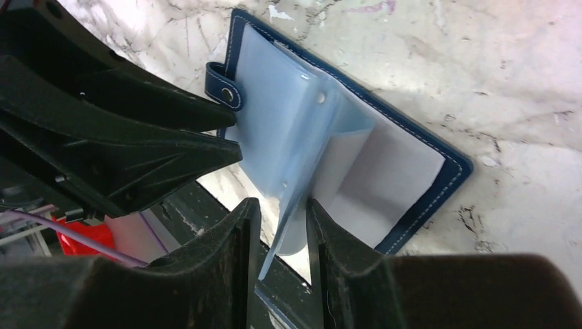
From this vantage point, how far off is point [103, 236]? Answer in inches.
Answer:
Around 26.2 in.
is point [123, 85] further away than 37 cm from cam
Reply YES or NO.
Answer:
NO.
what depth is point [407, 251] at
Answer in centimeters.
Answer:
Around 16.0 cm.
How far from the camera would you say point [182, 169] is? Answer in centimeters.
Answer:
Around 18.5 cm.
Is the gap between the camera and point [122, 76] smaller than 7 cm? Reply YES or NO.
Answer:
NO.
